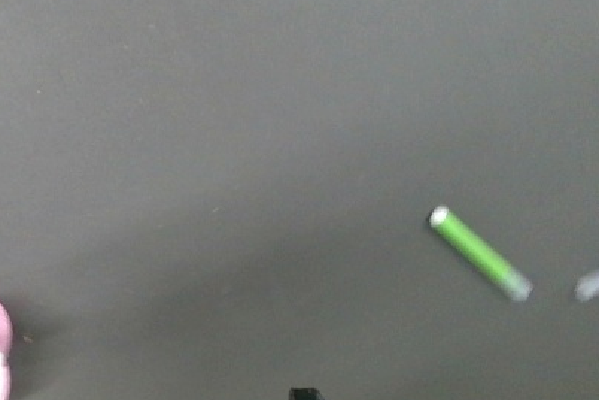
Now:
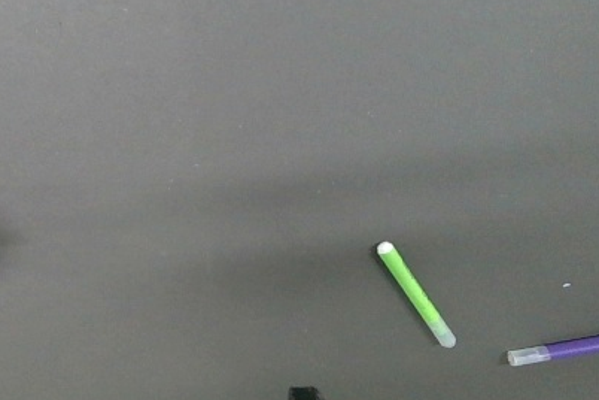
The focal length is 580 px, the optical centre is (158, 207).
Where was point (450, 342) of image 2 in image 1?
[523, 295]
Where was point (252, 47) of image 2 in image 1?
[260, 52]
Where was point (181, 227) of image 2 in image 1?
[237, 256]
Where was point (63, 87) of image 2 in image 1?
[80, 143]
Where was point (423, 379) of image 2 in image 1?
[510, 339]
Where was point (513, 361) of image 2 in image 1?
[585, 293]
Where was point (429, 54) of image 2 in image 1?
[424, 18]
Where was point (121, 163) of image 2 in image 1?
[160, 206]
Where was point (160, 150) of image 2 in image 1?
[196, 181]
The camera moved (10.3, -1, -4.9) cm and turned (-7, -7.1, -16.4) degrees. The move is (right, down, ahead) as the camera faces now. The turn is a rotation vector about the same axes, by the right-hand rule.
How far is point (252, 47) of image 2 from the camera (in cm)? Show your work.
Match in image 1: (260, 52)
Lens distortion: small
Without the rotation = (260, 52) rotated by (7, 7.1, 16.4) degrees = (395, 16)
Disparity in x = 395 − 252 = 143 px
Pixels from centre = 395 − 158 = 237 px
Depth = (focal length × move right − pixels from centre × move ahead) ÷ disparity = (580 × 10.3 − 237 × (-4.9)) ÷ 143 = (5974 − (-1161.3)) ÷ 143 = 7135.3 ÷ 143 = 49.9 cm
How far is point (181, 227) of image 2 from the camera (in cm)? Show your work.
Match in image 1: (237, 256)
Lens distortion: small
Without the rotation = (237, 256) rotated by (7, 7.1, 16.4) degrees = (303, 217)
Disparity in x = 303 − 181 = 122 px
Pixels from centre = 303 − 158 = 145 px
Depth = (focal length × move right − pixels from centre × move ahead) ÷ disparity = (580 × 10.3 − 145 × (-4.9)) ÷ 122 = (5974 − (-710.5)) ÷ 122 = 6684.5 ÷ 122 = 54.8 cm
